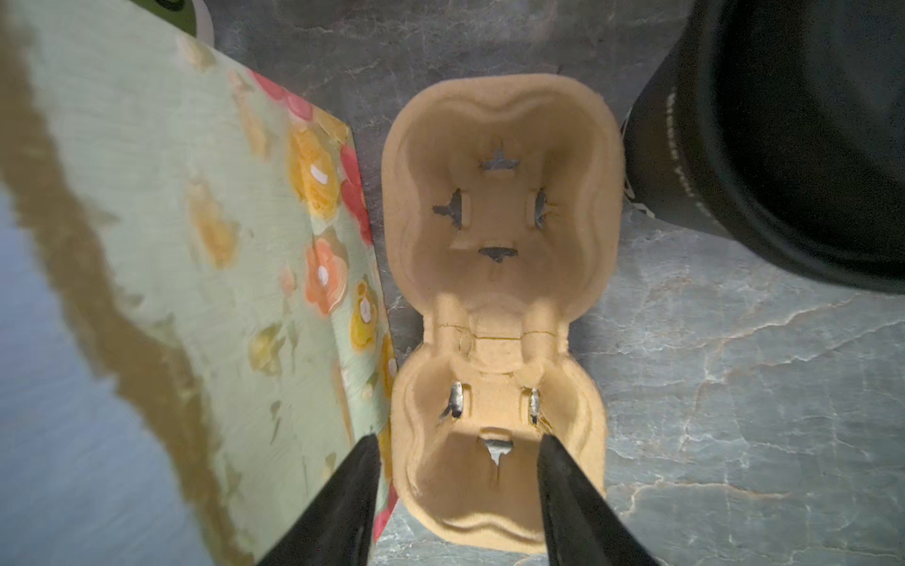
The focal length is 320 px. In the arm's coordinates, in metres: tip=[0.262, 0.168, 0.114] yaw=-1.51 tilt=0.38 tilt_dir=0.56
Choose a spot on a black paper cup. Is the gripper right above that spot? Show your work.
Black paper cup: pixel (784, 146)
Spot straight below the gripper: (477, 364)
Error right in the picture ≈ 0.067 m
Error up in the picture ≈ 0.076 m
Picture right, in the arm's axes = (cos(yaw), sin(yaw)) = (cos(-1.51), sin(-1.51)) = (0.061, -0.998)
Picture up, in the arm's axes = (-sin(yaw), cos(yaw)) = (0.998, 0.061)
Move = error right × picture right + error up × picture up = 0.067 × (0.061, -0.998) + 0.076 × (0.998, 0.061) = (0.080, -0.062) m
Target = tip + move = (0.262, 0.168) + (0.080, -0.062) = (0.342, 0.106) m
Length of the move = √(0.080² + (-0.062)²) = 0.101 m
Lined up (within 0.02 m)? 0.101 ≥ 0.02, so no
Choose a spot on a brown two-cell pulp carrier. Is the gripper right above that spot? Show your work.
Brown two-cell pulp carrier: pixel (497, 314)
Spot straight below the gripper: (477, 364)
Error right in the picture ≈ 0.010 m
Error up in the picture ≈ 0.024 m
Picture right, in the arm's axes = (cos(yaw), sin(yaw)) = (cos(-1.51), sin(-1.51)) = (0.061, -0.998)
Picture up, in the arm's axes = (-sin(yaw), cos(yaw)) = (0.998, 0.061)
Move = error right × picture right + error up × picture up = 0.010 × (0.061, -0.998) + 0.024 × (0.998, 0.061) = (0.025, -0.009) m
Target = tip + move = (0.262, 0.168) + (0.025, -0.009) = (0.287, 0.159) m
Length of the move = √(0.025² + (-0.009)²) = 0.027 m
Lined up (within 0.02 m)? 0.027 ≥ 0.02, so no
